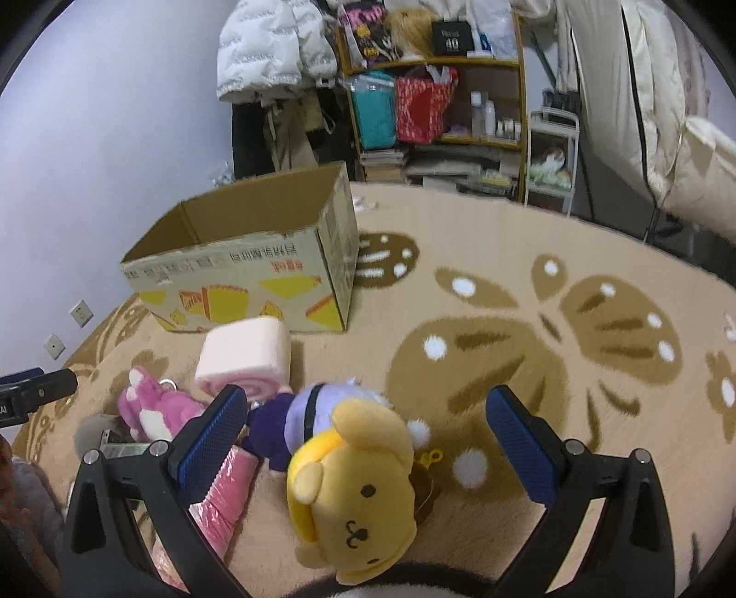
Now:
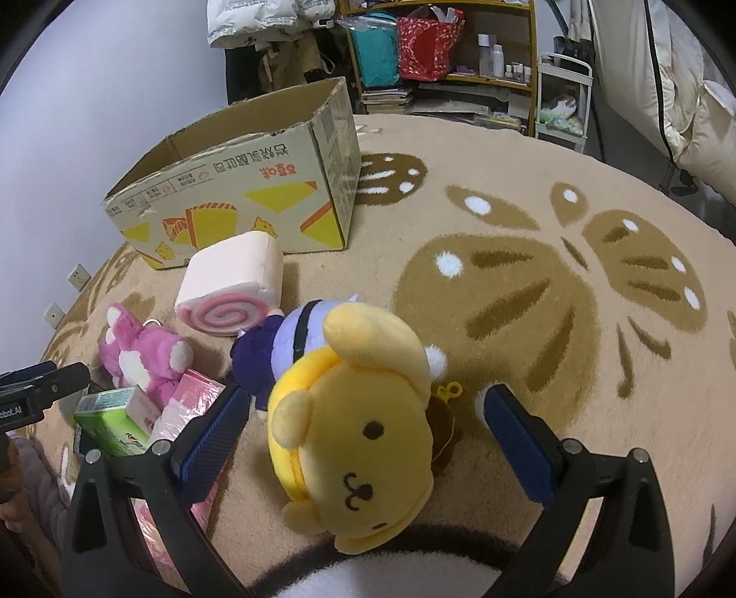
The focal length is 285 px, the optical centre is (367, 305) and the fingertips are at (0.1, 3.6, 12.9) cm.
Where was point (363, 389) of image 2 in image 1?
[360, 462]
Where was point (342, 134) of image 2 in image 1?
[343, 224]
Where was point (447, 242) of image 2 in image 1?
[434, 325]
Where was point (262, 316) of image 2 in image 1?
[274, 391]
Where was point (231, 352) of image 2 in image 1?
[247, 421]
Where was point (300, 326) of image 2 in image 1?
[309, 407]
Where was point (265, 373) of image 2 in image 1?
[279, 442]
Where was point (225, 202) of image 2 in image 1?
[238, 286]
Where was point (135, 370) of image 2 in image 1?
[156, 427]
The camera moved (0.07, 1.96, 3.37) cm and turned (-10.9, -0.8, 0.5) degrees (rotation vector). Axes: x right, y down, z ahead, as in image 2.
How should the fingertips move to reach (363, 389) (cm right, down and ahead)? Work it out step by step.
In image 1: (360, 462)
Lens distortion: too large to triangulate
Depth by eye ≈ 9.0 cm
Right of the camera = (x − centre x) × depth / focal length = (363 − 367) × 9.0 / 285 = -0.1 cm
Down from the camera = (y − centre y) × depth / focal length = (389 − 305) × 9.0 / 285 = 2.7 cm
From the fingertips = (right, down, depth) − fingertips = (-0.1, 2.7, 9.0) − (0.1, 3.6, 12.9) = (-0.2, -0.9, -3.9) cm
If I closed now, would that point be between the fingertips? no
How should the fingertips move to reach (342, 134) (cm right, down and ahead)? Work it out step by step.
In image 1: (343, 224)
Lens distortion: too large to triangulate
Depth by eye ≈ 20.4 cm
Right of the camera ≈ -2.0 cm
Down from the camera ≈ -14.1 cm
From the fingertips = (right, down, depth) − fingertips = (-2.0, -14.1, 20.4) − (0.1, 3.6, 12.9) = (-2.1, -17.7, 7.5) cm
If I closed now, would that point be between the fingertips? no
